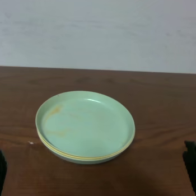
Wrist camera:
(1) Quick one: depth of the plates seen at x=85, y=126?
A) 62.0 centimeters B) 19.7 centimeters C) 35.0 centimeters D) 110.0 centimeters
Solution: C
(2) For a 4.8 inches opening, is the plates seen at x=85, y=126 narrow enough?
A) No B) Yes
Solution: A
